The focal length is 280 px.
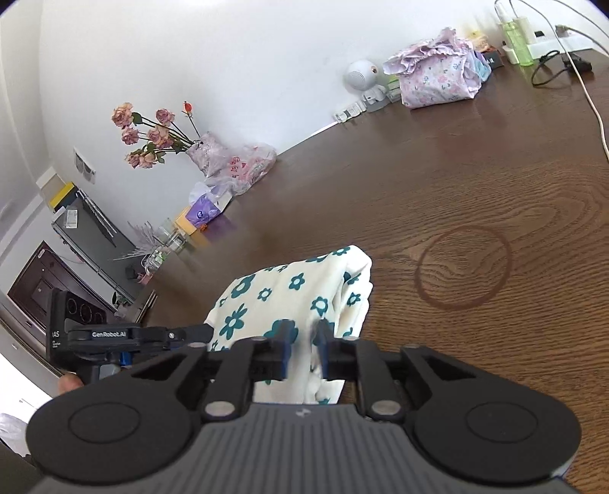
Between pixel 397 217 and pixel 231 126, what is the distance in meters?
0.874

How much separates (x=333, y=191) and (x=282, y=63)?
0.541 meters

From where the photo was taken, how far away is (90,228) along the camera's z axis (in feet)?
8.433

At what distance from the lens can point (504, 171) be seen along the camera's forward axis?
0.691 ft

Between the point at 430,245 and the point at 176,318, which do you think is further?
the point at 176,318

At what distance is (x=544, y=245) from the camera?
0.468 ft

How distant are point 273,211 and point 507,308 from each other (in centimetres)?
45.2

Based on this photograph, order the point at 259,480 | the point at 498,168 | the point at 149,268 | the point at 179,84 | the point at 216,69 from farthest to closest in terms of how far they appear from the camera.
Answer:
the point at 149,268, the point at 179,84, the point at 216,69, the point at 498,168, the point at 259,480

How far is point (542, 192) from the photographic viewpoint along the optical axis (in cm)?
16.6

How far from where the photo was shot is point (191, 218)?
2.887 feet

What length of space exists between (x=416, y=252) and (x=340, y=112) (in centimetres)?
61.6

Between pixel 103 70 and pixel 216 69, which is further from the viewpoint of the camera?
pixel 103 70

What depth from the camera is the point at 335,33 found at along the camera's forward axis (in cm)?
55.4

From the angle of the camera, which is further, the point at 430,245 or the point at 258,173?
the point at 258,173

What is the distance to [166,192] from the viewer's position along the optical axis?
1.614 metres

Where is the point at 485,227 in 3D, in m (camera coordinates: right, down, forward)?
(0.142, -0.024, 0.190)

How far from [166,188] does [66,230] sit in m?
2.023

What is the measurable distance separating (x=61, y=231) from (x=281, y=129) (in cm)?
305.0

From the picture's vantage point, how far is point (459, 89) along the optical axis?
340 mm

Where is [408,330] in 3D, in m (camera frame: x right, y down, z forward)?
(0.071, 0.049, 0.180)

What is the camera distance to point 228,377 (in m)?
0.068

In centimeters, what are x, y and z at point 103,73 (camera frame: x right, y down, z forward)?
(-100.8, -92.7, 92.5)

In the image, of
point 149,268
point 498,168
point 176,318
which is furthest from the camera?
point 149,268
